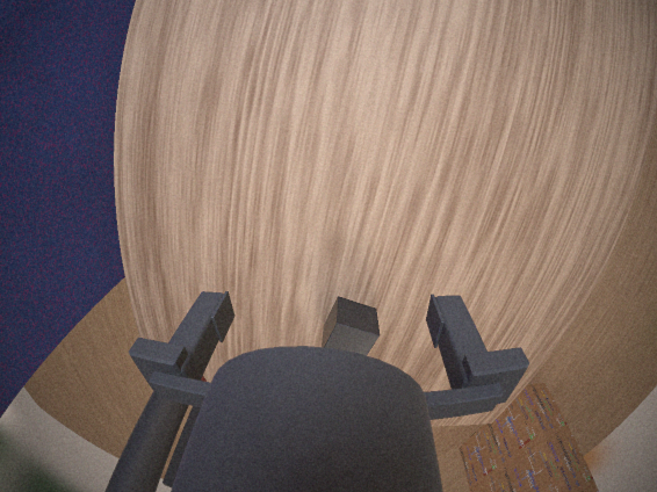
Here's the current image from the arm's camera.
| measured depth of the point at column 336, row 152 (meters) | 0.231 |
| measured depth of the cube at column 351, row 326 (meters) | 0.255 |
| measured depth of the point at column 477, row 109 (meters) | 0.204 |
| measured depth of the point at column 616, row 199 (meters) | 0.219 |
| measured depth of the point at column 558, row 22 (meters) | 0.151 |
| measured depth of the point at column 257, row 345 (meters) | 0.331 |
